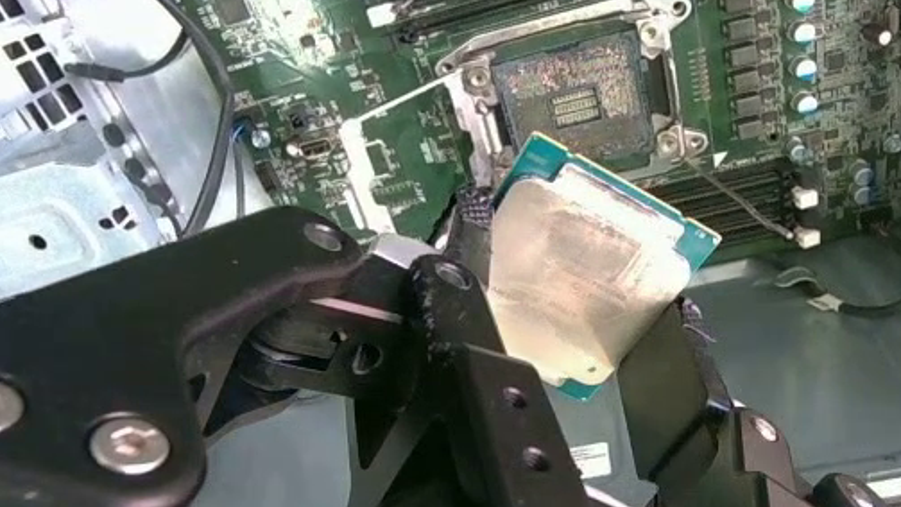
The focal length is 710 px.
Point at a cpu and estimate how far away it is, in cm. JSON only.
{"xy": [590, 283], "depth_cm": 13.9}
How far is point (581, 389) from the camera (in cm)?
15.6
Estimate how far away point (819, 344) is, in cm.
28.6
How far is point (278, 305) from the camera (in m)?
0.092
